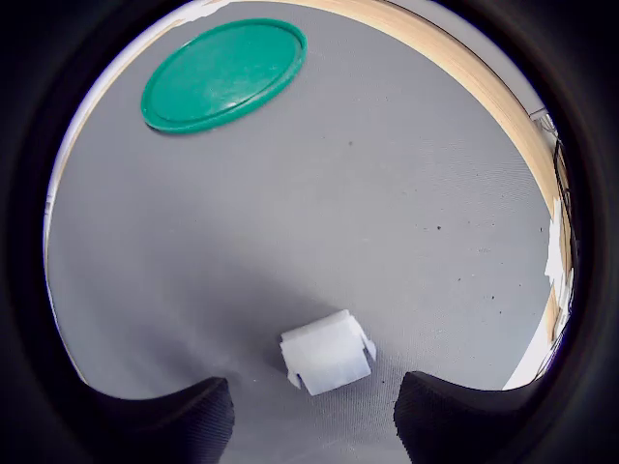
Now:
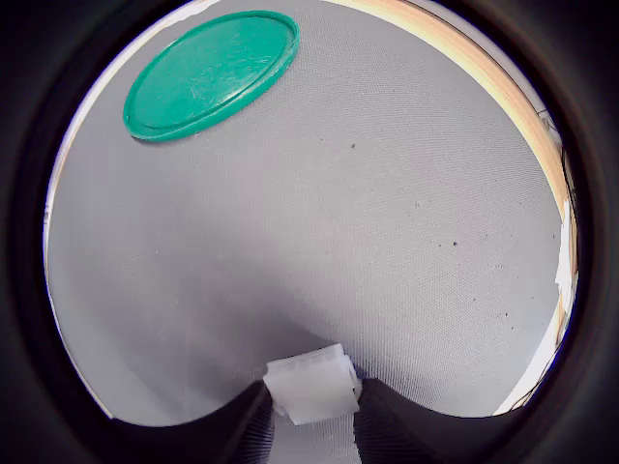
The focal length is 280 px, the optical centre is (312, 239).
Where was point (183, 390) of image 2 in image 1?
[189, 366]
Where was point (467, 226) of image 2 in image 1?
[450, 215]
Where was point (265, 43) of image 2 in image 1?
[275, 49]
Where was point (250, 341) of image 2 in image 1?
[258, 312]
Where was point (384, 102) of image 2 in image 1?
[378, 107]
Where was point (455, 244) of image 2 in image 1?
[439, 228]
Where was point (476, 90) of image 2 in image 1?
[465, 95]
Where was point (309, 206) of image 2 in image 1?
[313, 193]
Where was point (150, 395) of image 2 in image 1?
[153, 377]
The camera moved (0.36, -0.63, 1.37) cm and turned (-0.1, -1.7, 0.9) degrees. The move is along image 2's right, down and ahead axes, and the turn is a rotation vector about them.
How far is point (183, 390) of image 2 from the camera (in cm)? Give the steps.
In image 1: (189, 366)
Lens distortion: too large to triangulate
Estimated depth ~ 7.6 cm
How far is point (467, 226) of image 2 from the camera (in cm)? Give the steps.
In image 1: (450, 215)
Lens distortion: too large to triangulate
Estimated depth ~ 7.9 cm
